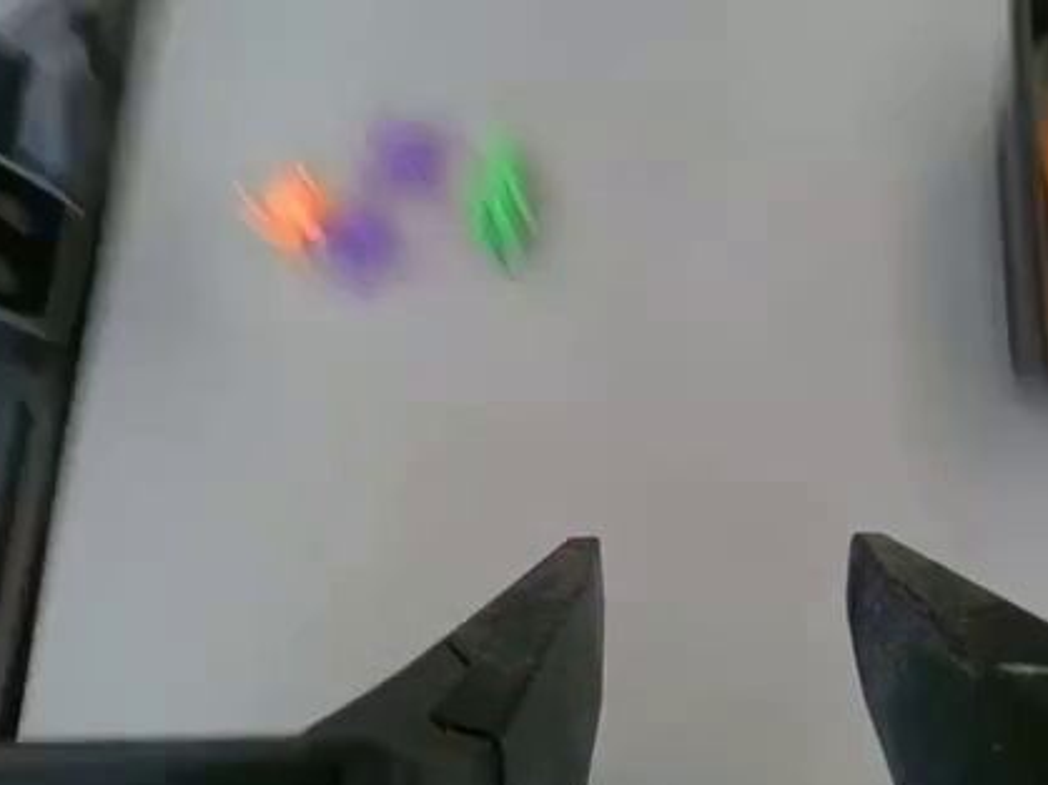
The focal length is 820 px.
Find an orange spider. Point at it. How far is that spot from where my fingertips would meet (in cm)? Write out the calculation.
Where the fingertips would meet: pixel (726, 584), depth ≈ 10.9 cm
Orange spider: pixel (287, 216), depth ≈ 25.5 cm
Ahead = object depth − fingertip depth = 25.5 − 10.9 = 14.6 cm
Right of the fingertips ≈ -12.4 cm
Down from the fingertips ≈ -9.0 cm
Straight-line distance = √(ahead² + right² + down²) = √(14.6² + (-12.4)² + (-9.0)²) = 21.2 cm
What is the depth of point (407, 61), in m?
0.264
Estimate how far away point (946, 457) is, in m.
0.229
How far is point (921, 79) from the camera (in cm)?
25.2
